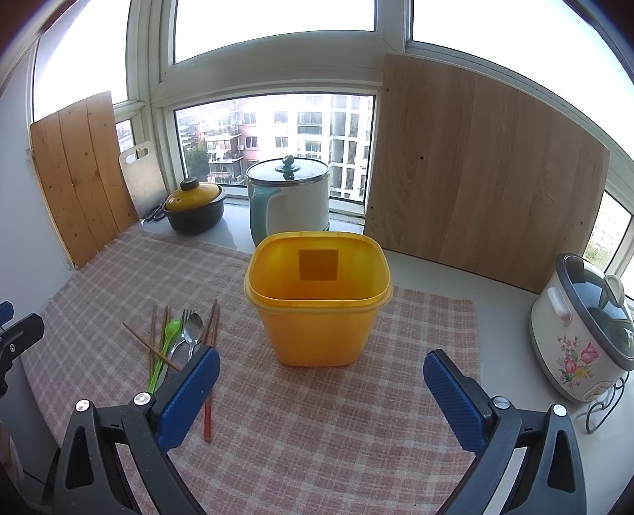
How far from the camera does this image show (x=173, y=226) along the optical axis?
0.544m

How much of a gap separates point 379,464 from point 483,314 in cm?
32.3

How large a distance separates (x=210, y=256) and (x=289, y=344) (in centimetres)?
31.7

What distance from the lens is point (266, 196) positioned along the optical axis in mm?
405

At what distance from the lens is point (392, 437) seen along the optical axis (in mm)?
222

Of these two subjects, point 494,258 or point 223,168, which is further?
point 223,168

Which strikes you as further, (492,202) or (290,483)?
(492,202)

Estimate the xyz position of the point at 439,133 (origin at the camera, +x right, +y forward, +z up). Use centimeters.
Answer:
(22.4, 37.3, 23.5)

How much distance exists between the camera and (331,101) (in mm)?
503

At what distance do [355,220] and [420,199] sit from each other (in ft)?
0.653

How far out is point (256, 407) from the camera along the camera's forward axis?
0.255 metres

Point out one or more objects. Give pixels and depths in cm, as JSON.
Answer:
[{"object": "yellow container", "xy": [318, 314], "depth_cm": 21.2}]

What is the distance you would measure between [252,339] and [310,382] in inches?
4.27

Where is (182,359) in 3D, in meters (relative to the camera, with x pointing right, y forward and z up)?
(-0.197, 0.297, -0.145)

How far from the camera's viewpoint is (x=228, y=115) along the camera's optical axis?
1.965ft

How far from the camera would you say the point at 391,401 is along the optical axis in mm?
261

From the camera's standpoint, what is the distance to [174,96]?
1.715 feet

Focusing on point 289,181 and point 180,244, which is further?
point 180,244
